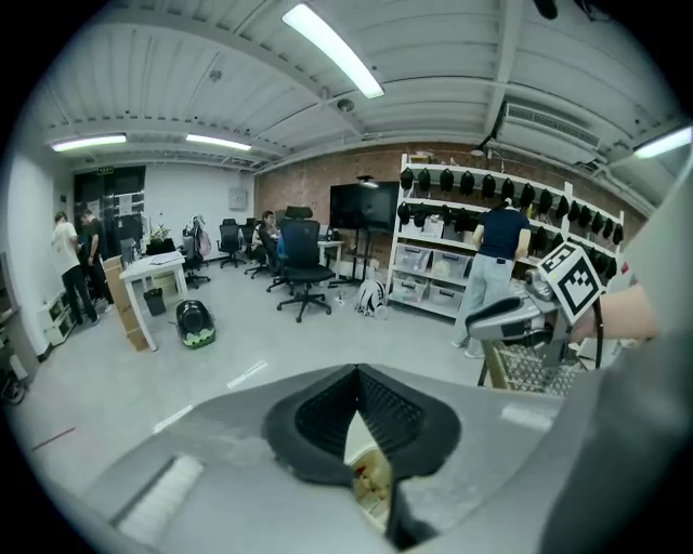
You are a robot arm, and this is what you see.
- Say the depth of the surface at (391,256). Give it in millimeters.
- It's 2028 mm away.
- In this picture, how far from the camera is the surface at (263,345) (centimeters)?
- 132.1 cm or so.
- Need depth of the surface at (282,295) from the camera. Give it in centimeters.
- The surface at (282,295) sits about 227.9 cm away.
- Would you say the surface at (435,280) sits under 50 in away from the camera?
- no
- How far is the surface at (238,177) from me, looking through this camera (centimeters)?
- That's 357.9 cm.
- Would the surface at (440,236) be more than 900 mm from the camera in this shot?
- yes
